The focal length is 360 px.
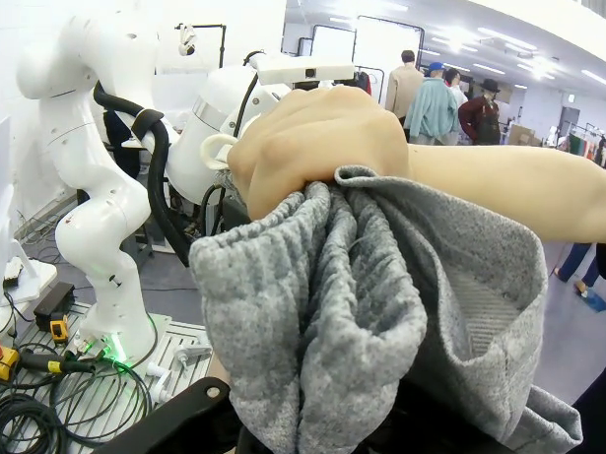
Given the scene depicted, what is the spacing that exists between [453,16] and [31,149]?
5.026m

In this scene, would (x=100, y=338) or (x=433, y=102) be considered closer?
(x=100, y=338)

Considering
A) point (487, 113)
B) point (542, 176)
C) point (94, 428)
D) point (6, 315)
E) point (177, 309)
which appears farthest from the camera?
point (487, 113)

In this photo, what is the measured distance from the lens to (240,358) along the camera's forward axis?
69 mm

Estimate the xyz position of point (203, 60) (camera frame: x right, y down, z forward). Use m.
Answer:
(-0.688, -1.157, 2.229)

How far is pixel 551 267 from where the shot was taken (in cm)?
285.0

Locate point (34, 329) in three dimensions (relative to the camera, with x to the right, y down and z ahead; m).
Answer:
(-0.717, 0.268, 0.734)

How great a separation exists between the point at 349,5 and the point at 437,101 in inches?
82.25

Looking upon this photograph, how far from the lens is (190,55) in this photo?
2211 mm

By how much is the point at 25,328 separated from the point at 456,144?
13.096ft

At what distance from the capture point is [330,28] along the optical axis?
4.436 meters

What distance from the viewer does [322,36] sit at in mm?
4461

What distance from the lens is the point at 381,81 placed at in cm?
391.1

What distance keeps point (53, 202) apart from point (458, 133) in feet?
13.737

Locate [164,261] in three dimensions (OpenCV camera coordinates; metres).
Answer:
(-1.017, 0.248, 2.472)

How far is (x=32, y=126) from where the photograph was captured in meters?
2.267

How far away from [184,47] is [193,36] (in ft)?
0.321

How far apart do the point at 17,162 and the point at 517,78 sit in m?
6.401

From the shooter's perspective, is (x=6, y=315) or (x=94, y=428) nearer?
(x=94, y=428)

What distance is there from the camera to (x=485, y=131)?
128.52 inches

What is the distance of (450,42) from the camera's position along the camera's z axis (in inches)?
179.38

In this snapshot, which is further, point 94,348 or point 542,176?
point 94,348

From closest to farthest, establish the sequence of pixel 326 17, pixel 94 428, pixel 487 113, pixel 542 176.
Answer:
pixel 542 176, pixel 94 428, pixel 487 113, pixel 326 17
